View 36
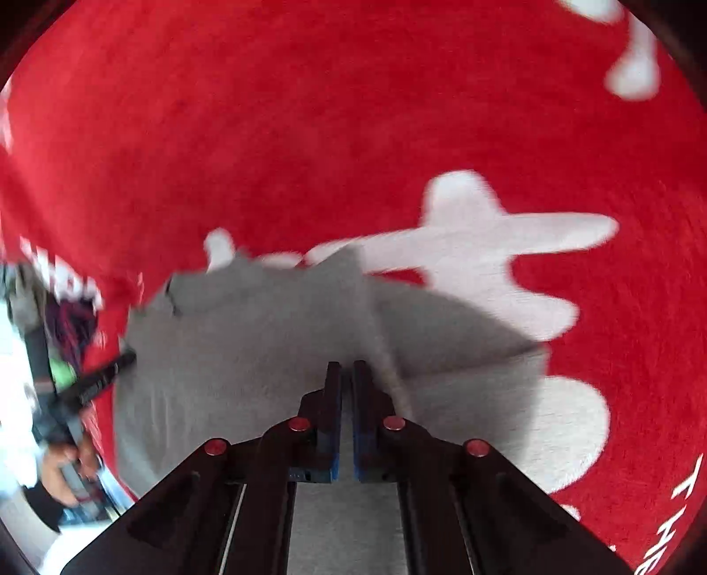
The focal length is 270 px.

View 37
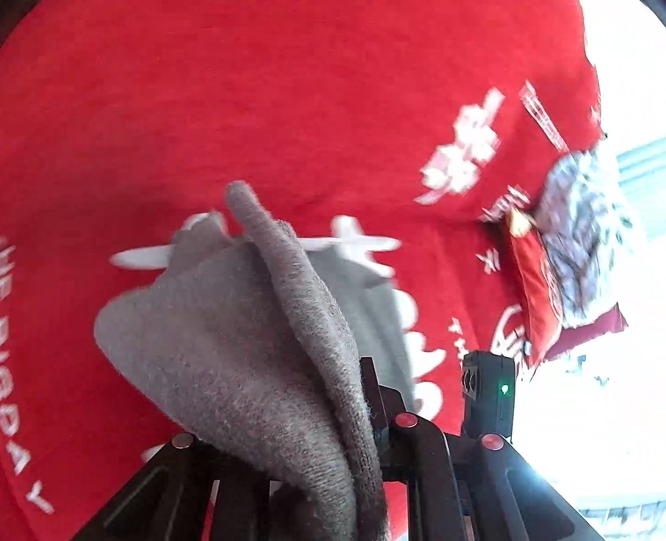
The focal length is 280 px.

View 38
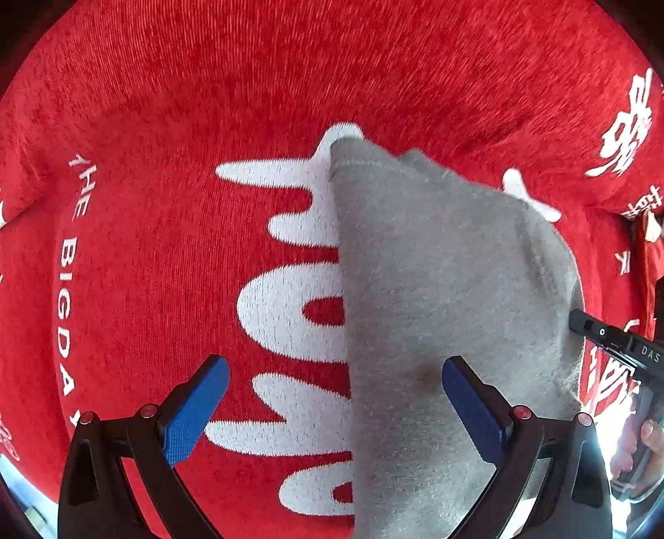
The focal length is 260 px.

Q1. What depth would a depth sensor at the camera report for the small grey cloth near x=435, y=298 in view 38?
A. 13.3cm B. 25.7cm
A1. A

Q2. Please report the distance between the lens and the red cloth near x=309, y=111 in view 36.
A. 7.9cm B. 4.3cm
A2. A

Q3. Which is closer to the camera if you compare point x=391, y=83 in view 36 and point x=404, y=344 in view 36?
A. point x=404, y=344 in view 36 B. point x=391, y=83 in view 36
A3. B

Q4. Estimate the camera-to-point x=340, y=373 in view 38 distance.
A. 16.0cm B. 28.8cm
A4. A

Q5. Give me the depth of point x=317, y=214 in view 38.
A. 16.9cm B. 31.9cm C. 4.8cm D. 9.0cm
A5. A

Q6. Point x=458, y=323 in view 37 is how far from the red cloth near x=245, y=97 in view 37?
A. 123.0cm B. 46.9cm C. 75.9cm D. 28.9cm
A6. B

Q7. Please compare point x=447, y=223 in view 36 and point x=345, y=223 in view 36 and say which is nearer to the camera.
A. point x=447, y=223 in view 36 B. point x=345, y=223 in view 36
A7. A

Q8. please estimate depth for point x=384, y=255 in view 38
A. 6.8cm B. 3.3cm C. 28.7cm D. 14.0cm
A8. D

